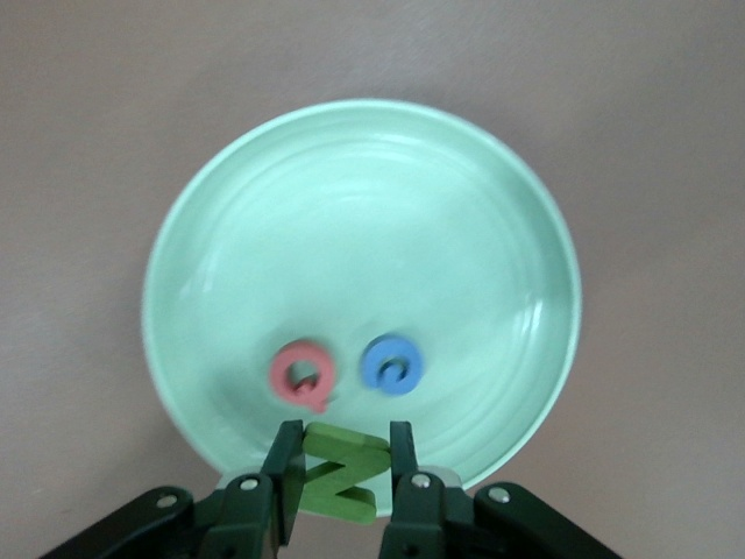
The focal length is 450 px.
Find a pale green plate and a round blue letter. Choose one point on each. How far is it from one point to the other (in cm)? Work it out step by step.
Pale green plate: at (362, 188), depth ≈ 21.2 cm
Round blue letter: at (392, 365), depth ≈ 22.8 cm
Difference in the image plane ≈ 8.7 cm
Depth difference = 22.8 - 21.2 = 1.6 cm
Distance = sqrt(difference in the image plane^2 + depth difference^2) = sqrt(8.7^2 + 1.6^2) = 8.8 cm
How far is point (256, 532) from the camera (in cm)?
9.1
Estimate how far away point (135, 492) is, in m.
0.244
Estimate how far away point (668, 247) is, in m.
0.233
